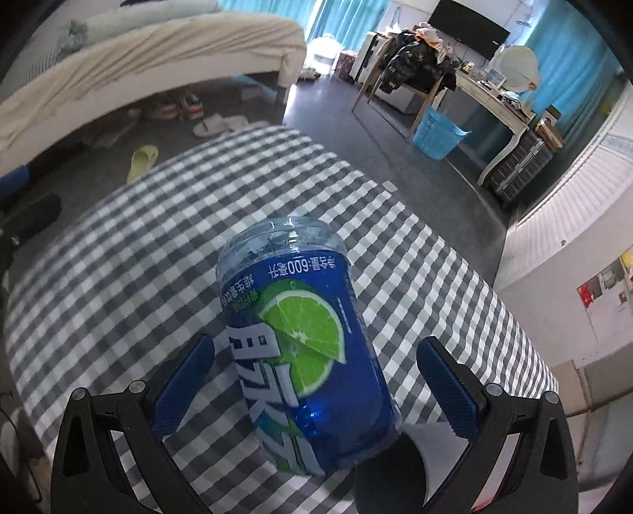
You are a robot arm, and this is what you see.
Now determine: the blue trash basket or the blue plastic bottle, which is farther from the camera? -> The blue trash basket
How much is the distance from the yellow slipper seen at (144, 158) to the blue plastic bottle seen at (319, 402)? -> About 114.4 cm
